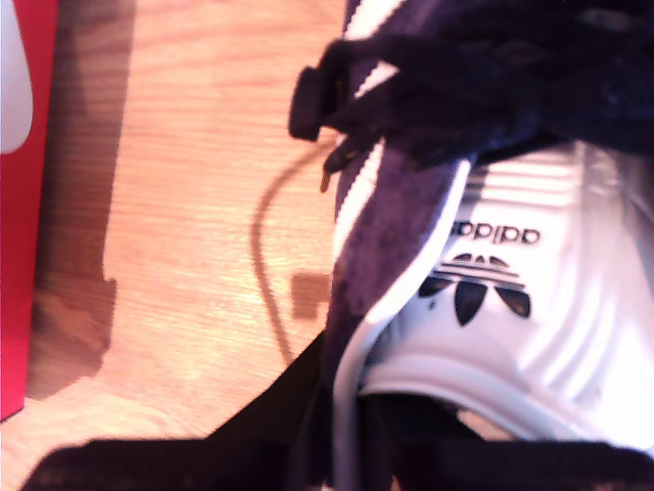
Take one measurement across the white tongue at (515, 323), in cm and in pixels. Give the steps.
Physical size ≈ 4.8 cm
Edges: (506, 428), (532, 154)
Size in the image = √((532 - 506)² + (428 - 154)²) = 275 px
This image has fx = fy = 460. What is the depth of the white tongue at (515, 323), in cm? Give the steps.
Distance from the camera = focal length · physical size / size in the image = 460 · 4.8 / 275 = 8.0 cm
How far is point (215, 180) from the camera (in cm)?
17.9
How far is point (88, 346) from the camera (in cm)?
19.6
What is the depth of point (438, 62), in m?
0.09
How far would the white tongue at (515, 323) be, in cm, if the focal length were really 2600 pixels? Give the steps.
Distance from the camera = focal length · physical size / size in the image = 2600 · 4.8 / 275 = 45.4 cm
